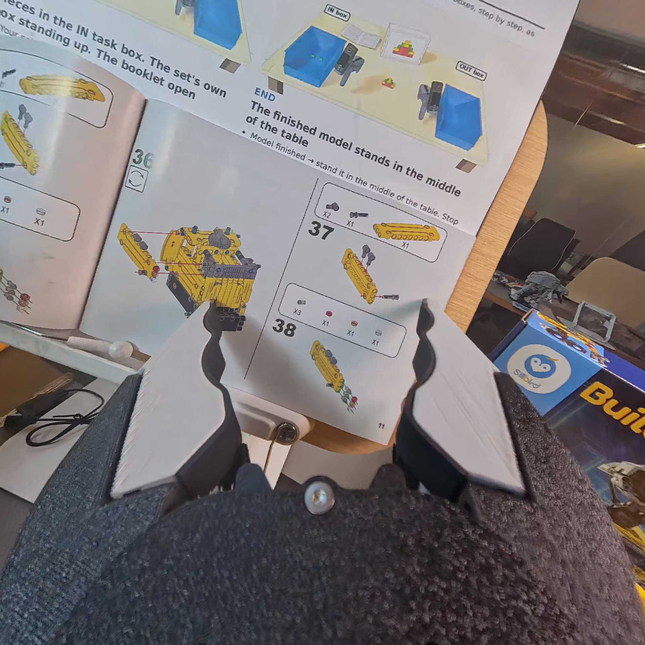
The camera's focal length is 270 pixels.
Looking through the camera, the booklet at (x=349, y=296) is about 146 millimeters away.
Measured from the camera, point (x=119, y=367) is 139 millimeters away.
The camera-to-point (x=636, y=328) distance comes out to 1339 millimeters.
